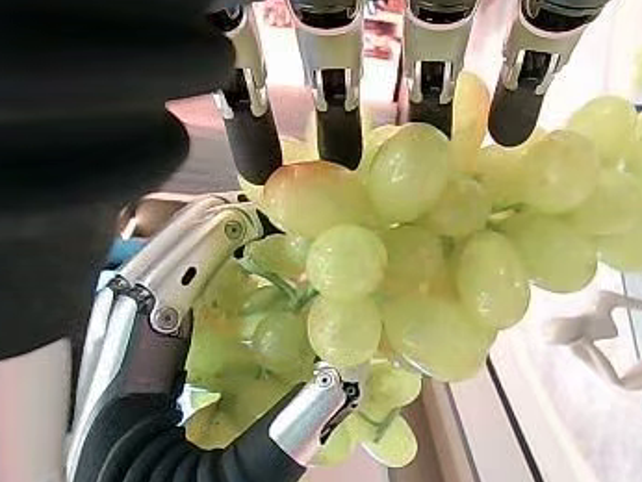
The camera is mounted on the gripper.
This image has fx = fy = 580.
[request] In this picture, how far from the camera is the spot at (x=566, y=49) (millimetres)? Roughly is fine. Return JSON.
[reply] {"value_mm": 123}
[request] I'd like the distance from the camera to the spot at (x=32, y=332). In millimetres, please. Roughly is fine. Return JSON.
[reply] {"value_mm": 94}
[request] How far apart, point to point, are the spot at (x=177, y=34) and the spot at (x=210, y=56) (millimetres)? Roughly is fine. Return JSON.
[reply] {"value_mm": 5}
